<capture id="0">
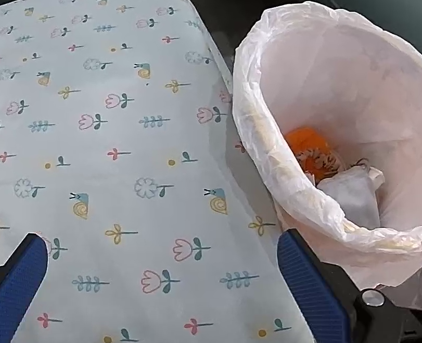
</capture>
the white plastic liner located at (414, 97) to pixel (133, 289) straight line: 14 inches
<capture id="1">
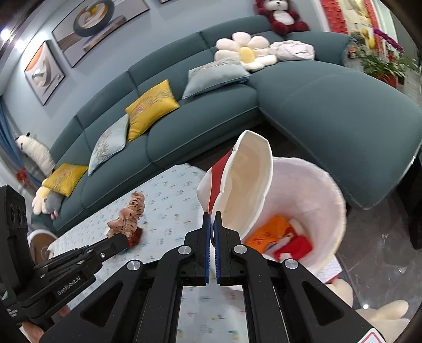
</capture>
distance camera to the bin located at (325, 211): 10 inches
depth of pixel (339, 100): 16 inches
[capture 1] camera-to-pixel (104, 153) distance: 38 inches
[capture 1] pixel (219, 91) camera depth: 34 inches
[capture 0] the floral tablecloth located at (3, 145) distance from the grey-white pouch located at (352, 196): 14 inches
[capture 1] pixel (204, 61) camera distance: 43 inches
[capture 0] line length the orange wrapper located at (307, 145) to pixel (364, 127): 3 inches
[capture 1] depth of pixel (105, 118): 47 inches
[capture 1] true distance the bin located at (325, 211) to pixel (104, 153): 48 inches
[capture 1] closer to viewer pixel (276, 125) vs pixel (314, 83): pixel (314, 83)
